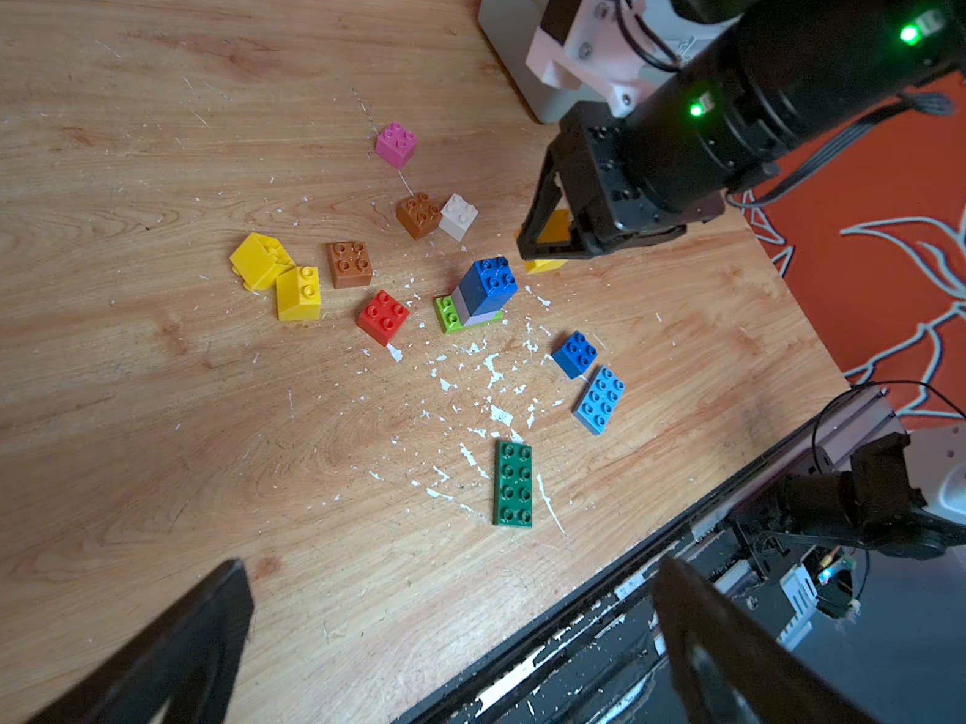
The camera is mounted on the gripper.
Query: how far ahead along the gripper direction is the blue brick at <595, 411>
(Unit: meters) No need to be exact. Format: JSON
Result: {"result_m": 0.27}
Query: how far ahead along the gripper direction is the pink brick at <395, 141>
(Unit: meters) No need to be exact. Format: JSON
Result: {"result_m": 0.40}
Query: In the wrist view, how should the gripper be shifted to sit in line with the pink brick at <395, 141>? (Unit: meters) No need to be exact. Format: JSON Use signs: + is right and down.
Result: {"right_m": -0.05, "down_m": -0.07}
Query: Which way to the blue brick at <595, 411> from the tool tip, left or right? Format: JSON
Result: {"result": "right"}
